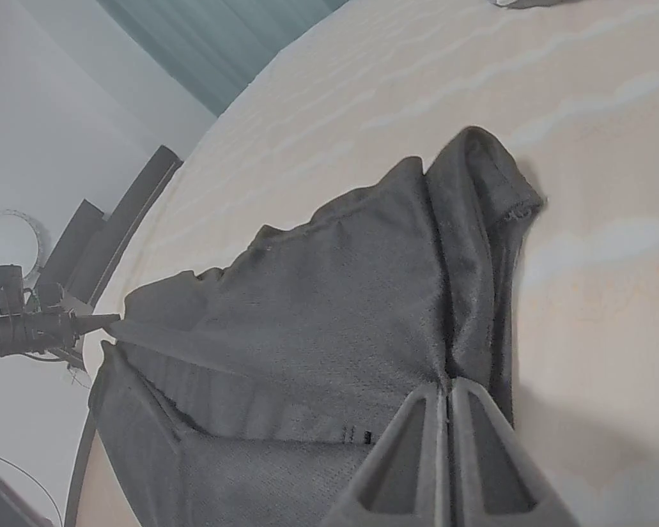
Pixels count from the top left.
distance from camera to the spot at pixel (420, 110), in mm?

219 mm

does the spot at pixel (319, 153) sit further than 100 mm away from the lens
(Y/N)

Y

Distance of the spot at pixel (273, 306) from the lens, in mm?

194 mm

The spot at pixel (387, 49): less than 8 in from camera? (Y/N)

N

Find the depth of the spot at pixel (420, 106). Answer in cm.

22.2 cm

